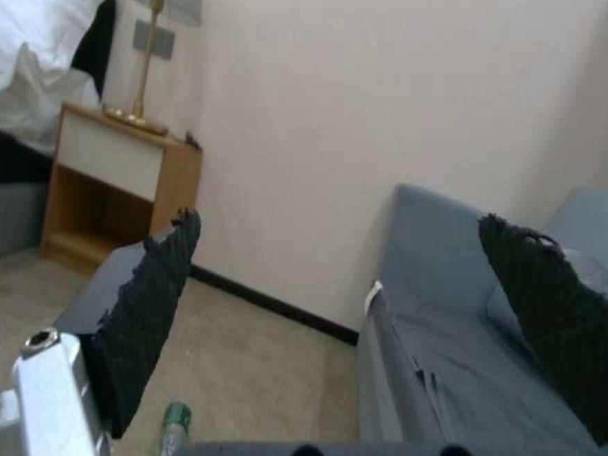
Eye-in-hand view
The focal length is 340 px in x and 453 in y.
pixel column 229, row 21 z distance from camera: 1.5 m
pixel column 124, row 99 distance from viewpoint: 1.5 m
measured depth of pixel column 258, row 323: 1.4 m
camera depth of pixel column 419, row 52: 1.4 m
distance from camera to pixel column 383, row 215: 1.4 m
